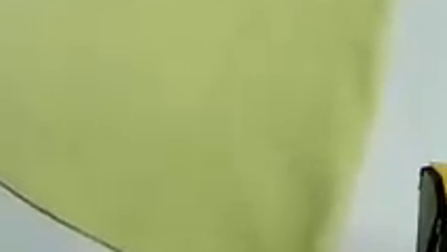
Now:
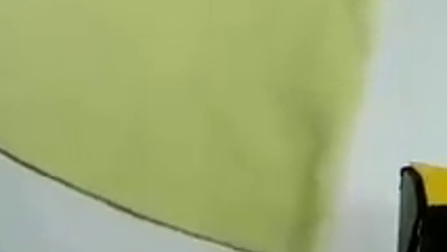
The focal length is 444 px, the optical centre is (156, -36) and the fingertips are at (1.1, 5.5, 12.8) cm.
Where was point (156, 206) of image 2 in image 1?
out of view
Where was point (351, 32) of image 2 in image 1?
[358, 98]
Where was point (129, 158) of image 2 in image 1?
[133, 207]
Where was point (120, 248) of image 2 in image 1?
out of view
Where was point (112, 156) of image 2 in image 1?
[117, 204]
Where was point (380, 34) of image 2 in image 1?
[386, 98]
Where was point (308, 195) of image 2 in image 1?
out of view
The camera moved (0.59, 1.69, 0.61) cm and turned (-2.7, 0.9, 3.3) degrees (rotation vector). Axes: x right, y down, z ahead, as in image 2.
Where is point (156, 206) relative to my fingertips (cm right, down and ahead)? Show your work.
Match in image 1: out of view, so can't triangulate
Depth ~ 14.2 cm
Right of the camera ~ 0.0 cm
Down from the camera ~ 8.7 cm
From the fingertips = (right, down, depth) - fingertips = (0.0, 8.7, 14.2) - (1.1, 5.5, 12.8) = (-1.1, 3.2, 1.4) cm
Is that point where the fingertips would close? no
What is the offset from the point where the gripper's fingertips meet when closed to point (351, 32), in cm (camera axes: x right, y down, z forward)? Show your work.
Match in image 1: (358, 98)
Lens distortion: too large to triangulate
Depth ~ 16.5 cm
Right of the camera ~ 7.9 cm
Down from the camera ~ 2.7 cm
From the fingertips = (right, down, depth) - fingertips = (7.9, 2.7, 16.5) - (1.1, 5.5, 12.8) = (6.8, -2.8, 3.7) cm
Is that point where the fingertips would close? no
